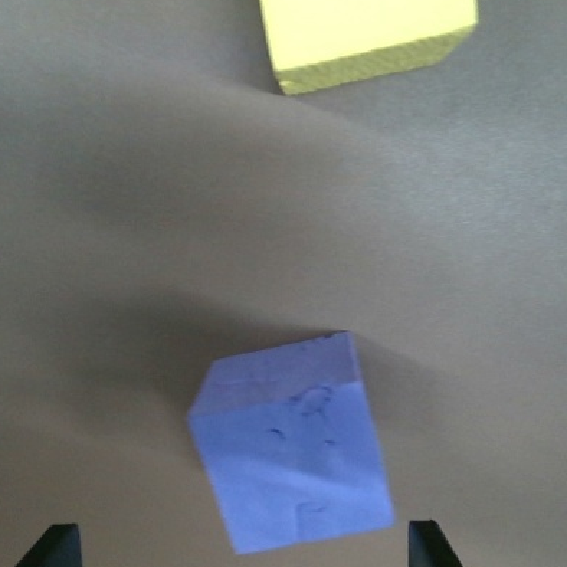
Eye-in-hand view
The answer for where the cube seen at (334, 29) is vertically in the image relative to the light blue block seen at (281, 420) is up.
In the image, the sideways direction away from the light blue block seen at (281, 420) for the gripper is left.
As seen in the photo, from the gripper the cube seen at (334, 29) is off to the right.
